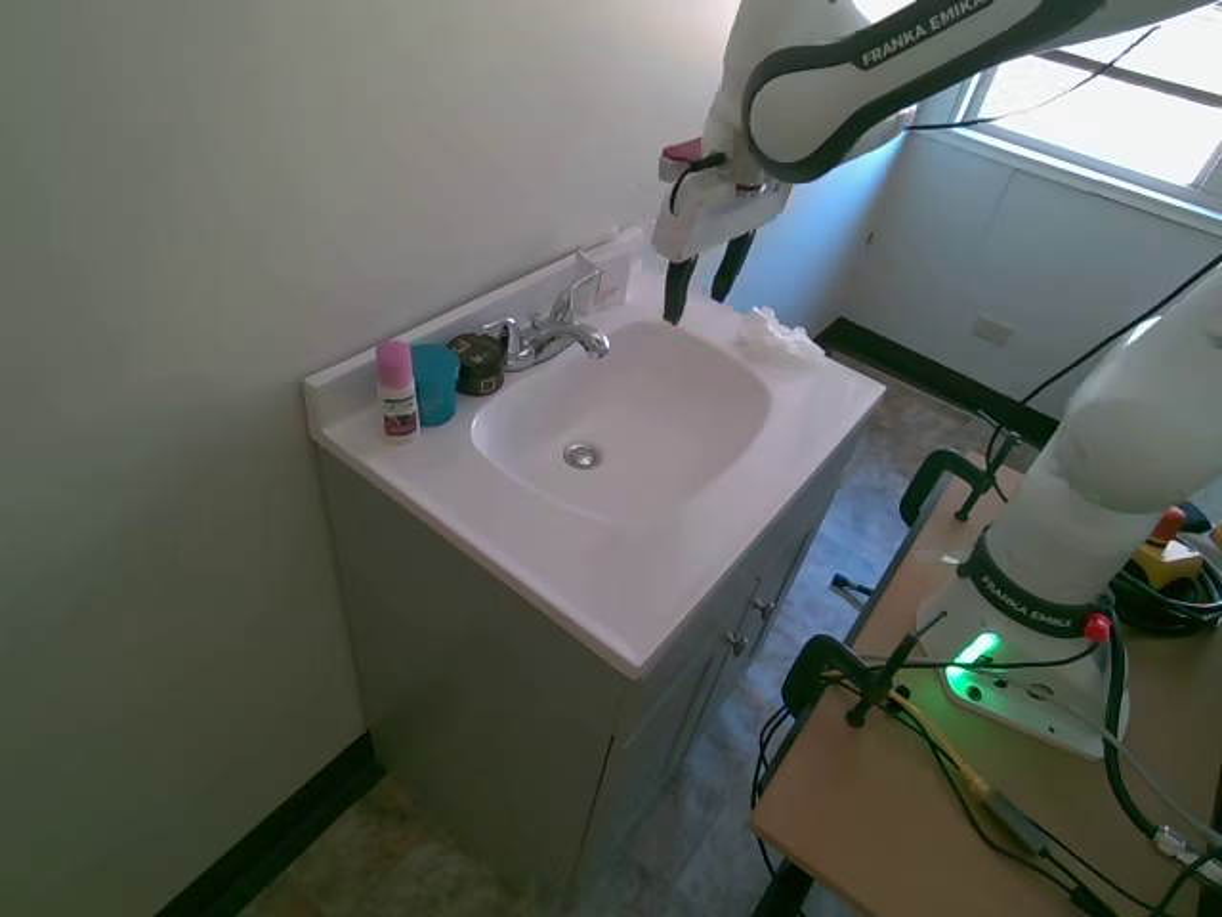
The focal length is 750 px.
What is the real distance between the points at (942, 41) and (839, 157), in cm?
10.0
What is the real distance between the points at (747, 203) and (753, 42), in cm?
16.5
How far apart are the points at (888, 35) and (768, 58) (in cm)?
14.6
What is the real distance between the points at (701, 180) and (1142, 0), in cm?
34.7
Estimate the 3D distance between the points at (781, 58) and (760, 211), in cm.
24.0
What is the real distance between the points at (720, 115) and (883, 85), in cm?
19.3
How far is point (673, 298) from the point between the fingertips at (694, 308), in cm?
6.1
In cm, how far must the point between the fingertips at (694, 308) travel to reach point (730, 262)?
6.6
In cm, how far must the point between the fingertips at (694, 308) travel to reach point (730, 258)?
6.9
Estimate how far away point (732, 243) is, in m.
0.846
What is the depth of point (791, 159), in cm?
59.0
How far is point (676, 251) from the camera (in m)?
0.728
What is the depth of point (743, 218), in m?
0.790
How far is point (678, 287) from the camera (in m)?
0.801
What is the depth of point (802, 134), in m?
0.573
